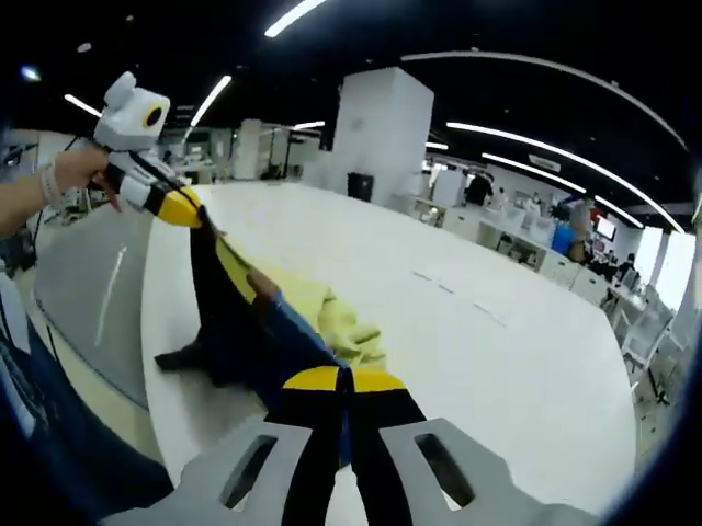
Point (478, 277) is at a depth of 602 mm.
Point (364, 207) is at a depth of 1267 mm.
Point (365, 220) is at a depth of 980 mm.
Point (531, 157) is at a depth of 3902 mm.
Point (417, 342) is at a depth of 330 mm.
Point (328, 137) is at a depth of 3556 mm.
